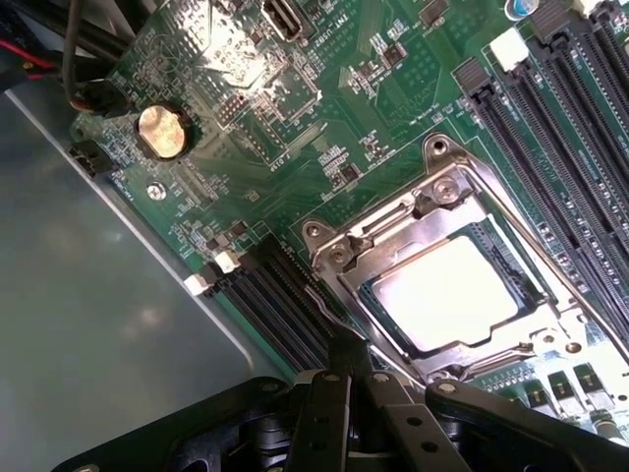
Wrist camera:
<question>Less than 20 centimetres from the camera: is that where point <556, 265> is?
Options: Yes | No</question>
<answer>Yes</answer>
<question>How far is point <542, 149> from me, looking through this camera?
Options: 25.8 centimetres | 121.6 centimetres | 56.0 centimetres | 11.9 centimetres</question>
<answer>11.9 centimetres</answer>
<question>Could you estimate how far the green motherboard near <247, 168> is from the camera?
Options: 5.7 centimetres | 15.0 centimetres | 24.4 centimetres | 9.2 centimetres</question>
<answer>15.0 centimetres</answer>
<question>Camera distance of the cpu cover near <394, 220>?
Options: 13.7 centimetres | 21.4 centimetres</question>
<answer>13.7 centimetres</answer>
<question>Guess how far point <317, 17> is from the lens.
Options: 12.1 centimetres | 23.4 centimetres</question>
<answer>12.1 centimetres</answer>
<question>Is point <59, 34> set back farther from the camera than point <98, 387>?
Options: No | Yes</question>
<answer>Yes</answer>
